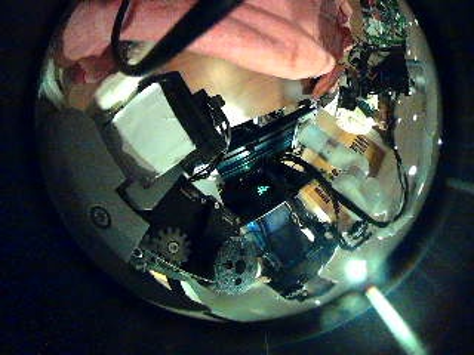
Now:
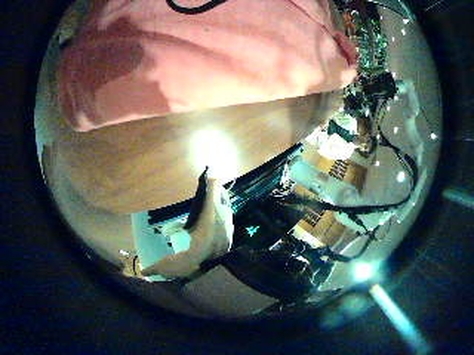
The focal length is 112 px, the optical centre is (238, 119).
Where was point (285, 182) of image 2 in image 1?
[296, 146]
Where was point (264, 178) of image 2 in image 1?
[273, 136]
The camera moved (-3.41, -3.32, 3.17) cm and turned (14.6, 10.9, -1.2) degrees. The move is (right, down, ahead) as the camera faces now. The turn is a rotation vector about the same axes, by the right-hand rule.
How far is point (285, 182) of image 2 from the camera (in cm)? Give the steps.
Match in image 1: (296, 146)
Lens distortion: too large to triangulate
Depth by eye ≈ 44.3 cm
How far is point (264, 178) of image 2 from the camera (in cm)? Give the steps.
Match in image 1: (273, 136)
Lens distortion: too large to triangulate
Depth by eye ≈ 33.0 cm
